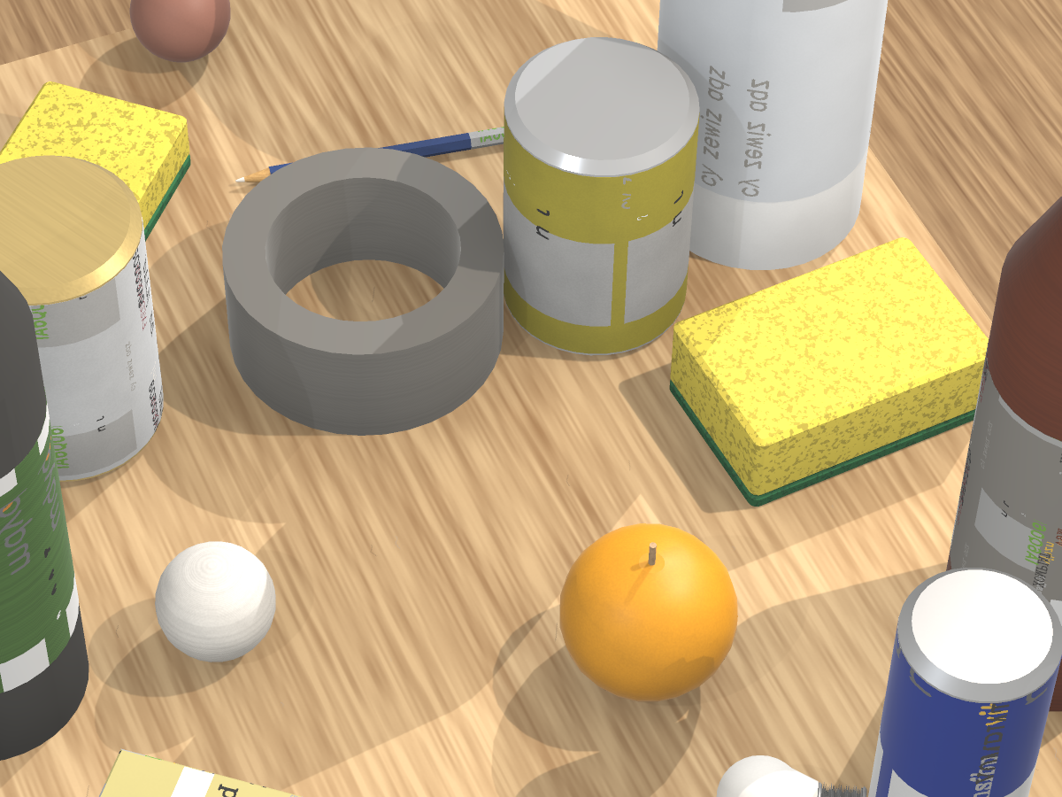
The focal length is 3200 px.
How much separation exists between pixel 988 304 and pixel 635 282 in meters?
1.341

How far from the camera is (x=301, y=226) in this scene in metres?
1.271

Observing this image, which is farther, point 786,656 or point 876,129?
point 876,129

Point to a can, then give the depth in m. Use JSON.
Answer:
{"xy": [598, 194], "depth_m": 1.194}

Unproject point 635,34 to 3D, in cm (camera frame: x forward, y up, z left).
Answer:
(138.9, 15.8, -4.6)

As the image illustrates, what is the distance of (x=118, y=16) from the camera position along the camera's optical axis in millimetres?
2738

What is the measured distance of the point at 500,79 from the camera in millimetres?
1370

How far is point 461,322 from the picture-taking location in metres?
1.216

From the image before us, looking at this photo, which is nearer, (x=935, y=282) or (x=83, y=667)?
(x=83, y=667)

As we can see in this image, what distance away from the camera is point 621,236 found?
1.213 metres

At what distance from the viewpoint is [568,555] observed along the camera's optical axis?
3.955 feet

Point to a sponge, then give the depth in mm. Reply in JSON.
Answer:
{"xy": [828, 370], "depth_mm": 1214}

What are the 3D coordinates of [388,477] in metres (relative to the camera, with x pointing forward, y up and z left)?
(1.229, -0.030, 0.055)

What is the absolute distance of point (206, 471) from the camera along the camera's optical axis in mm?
1229

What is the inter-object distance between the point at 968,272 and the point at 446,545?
141.3 centimetres

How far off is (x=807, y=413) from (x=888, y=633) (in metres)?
0.088

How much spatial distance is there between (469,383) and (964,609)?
0.285 metres

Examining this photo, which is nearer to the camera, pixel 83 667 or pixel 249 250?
pixel 83 667

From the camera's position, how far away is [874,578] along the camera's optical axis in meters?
1.200
